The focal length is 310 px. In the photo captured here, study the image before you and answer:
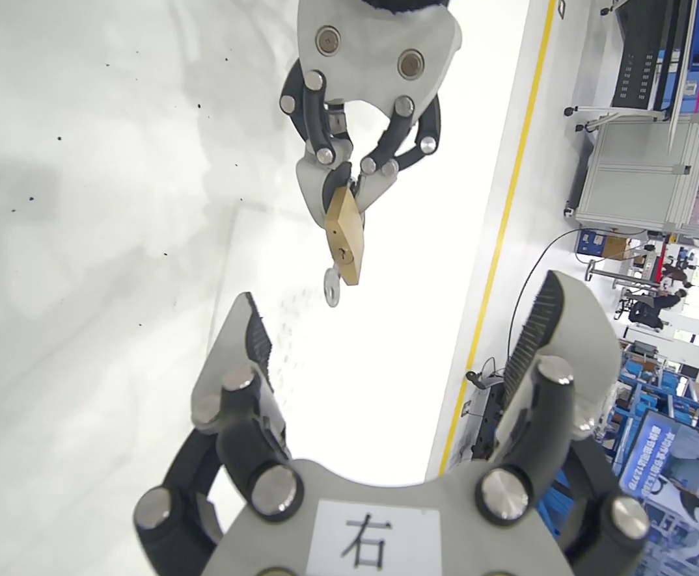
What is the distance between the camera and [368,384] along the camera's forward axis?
42.6cm

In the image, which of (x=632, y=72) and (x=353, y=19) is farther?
(x=632, y=72)

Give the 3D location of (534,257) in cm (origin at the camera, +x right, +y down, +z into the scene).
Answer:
(151.1, -24.8, 235.1)

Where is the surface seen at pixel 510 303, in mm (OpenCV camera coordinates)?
(1266, 116, 2289)

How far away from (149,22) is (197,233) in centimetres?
14.6

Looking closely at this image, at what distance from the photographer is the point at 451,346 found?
1.748 feet

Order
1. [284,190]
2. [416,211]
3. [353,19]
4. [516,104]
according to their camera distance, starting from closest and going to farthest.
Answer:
[353,19]
[284,190]
[416,211]
[516,104]

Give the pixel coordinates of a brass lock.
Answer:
(344, 235)

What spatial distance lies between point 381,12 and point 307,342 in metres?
0.286

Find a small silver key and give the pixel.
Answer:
(331, 288)

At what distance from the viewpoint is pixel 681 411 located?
2994 millimetres

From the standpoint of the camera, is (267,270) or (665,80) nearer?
(267,270)

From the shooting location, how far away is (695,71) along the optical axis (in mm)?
1720

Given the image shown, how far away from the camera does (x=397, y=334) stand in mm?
436

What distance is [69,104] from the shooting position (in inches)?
7.55

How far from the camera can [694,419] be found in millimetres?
2777

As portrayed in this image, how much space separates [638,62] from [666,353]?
5094 mm

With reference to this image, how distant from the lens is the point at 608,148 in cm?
233.9

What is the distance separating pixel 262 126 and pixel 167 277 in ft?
0.480
